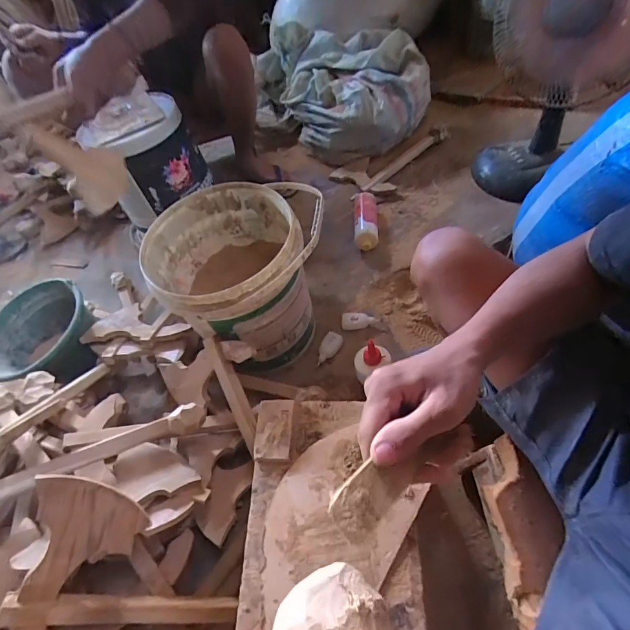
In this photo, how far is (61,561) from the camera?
18.36 inches

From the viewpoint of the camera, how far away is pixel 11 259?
1.272 m

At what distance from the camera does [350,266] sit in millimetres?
990

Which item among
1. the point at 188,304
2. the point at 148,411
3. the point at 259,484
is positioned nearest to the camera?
the point at 259,484

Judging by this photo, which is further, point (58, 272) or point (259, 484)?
point (58, 272)

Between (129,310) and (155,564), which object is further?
(129,310)

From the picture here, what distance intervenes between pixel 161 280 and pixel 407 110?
96.8cm

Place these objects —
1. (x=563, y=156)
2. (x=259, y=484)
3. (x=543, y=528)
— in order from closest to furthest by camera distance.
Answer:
(x=543, y=528) < (x=259, y=484) < (x=563, y=156)

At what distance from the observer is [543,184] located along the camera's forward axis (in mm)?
755

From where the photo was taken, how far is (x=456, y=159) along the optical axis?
1.299 m

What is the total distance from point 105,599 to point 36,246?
118.5cm

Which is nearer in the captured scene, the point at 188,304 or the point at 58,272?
the point at 188,304

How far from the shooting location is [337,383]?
807mm

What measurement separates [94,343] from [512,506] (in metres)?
0.839

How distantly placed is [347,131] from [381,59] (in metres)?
0.265

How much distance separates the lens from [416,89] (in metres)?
1.173

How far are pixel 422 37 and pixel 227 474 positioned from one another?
1540 mm

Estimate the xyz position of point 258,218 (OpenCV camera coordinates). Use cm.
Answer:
(-12.2, -20.7, 80.4)

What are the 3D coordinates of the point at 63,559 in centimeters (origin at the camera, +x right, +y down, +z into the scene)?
(-31.6, 30.7, 46.8)

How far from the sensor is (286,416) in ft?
1.935

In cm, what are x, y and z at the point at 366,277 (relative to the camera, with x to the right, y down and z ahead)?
(13.4, -9.9, 97.1)

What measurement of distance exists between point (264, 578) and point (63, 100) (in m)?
0.768

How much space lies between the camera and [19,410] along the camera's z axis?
65.6 centimetres
